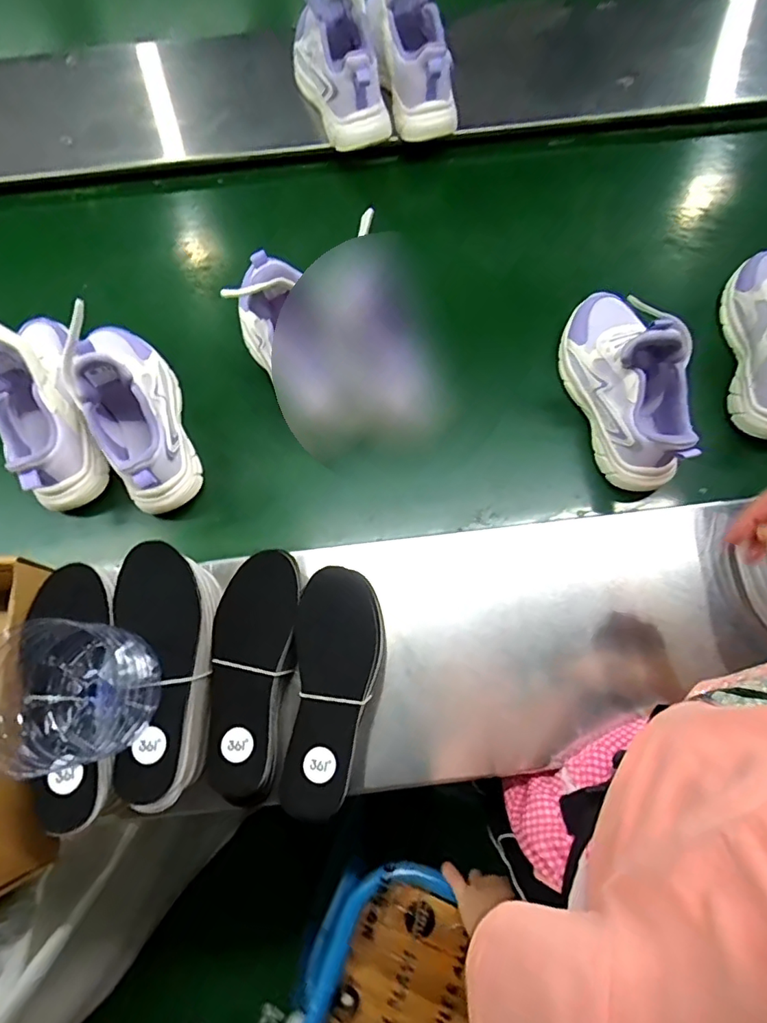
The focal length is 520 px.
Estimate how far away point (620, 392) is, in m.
0.521
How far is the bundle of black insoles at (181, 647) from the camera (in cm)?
45.5
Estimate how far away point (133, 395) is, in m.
0.526
